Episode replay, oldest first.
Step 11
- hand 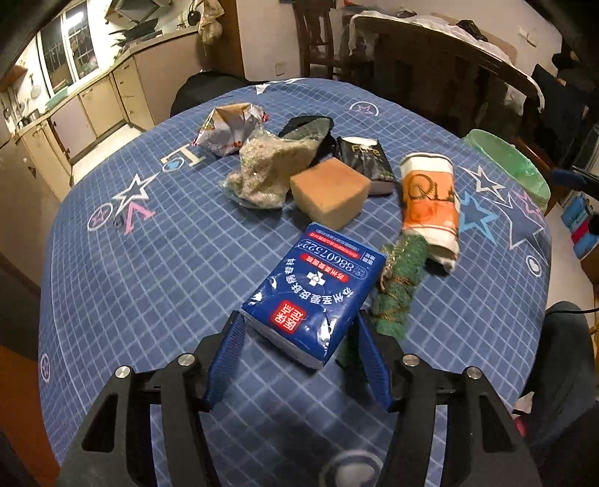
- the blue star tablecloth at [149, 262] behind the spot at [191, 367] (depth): 0.092 m
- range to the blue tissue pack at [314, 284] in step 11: 0.118 m
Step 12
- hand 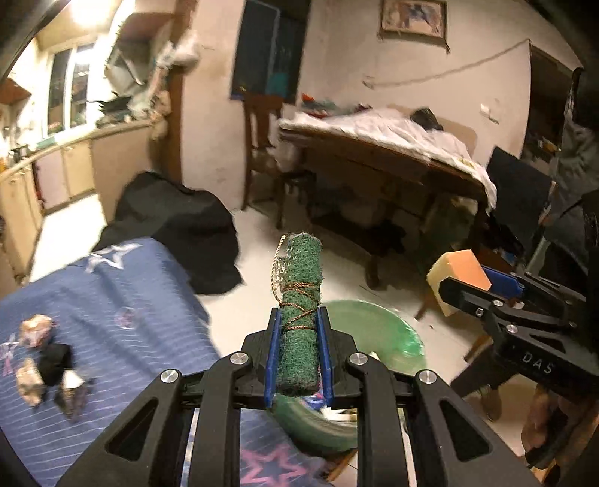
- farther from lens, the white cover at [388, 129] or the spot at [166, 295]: The white cover at [388, 129]
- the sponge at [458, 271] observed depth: 0.133 m
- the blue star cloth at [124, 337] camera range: 0.247 m
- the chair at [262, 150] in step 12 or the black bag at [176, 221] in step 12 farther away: The chair
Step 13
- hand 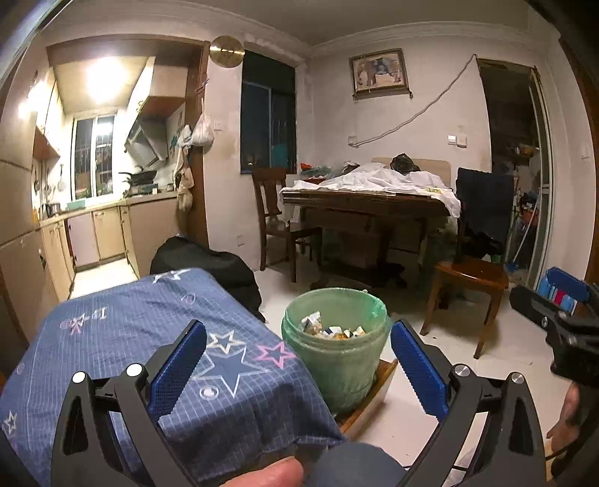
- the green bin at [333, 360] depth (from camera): 0.412 m
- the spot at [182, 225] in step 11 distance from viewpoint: 0.182 m
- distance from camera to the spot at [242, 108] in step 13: 1.702 m
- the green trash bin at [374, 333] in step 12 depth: 0.416 m
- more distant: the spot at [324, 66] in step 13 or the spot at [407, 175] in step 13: The spot at [324, 66] in step 13
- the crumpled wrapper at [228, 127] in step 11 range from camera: 0.227 m
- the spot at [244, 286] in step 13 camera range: 1.550 m
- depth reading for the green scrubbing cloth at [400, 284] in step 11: 0.132 m
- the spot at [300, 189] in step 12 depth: 2.065 m
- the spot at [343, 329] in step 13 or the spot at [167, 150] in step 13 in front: The spot at [343, 329] in step 13
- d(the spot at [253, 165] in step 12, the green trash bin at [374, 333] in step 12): 1.536 m
